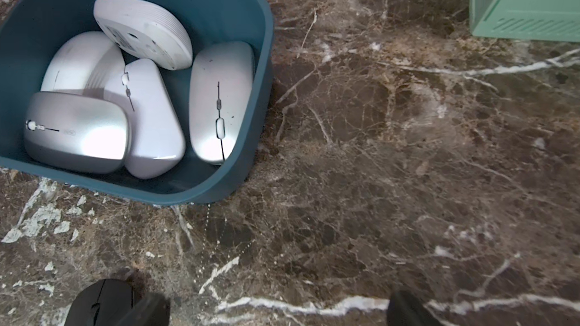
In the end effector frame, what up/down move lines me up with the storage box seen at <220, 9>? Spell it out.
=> up: nine centimetres
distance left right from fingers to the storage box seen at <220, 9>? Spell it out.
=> left: five centimetres
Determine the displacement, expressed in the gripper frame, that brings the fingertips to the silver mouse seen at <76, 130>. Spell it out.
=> left: sixteen centimetres, up: one centimetre, forward: fourteen centimetres
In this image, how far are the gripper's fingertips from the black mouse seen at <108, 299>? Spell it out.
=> seventeen centimetres
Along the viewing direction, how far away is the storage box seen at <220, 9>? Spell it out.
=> twenty-three centimetres
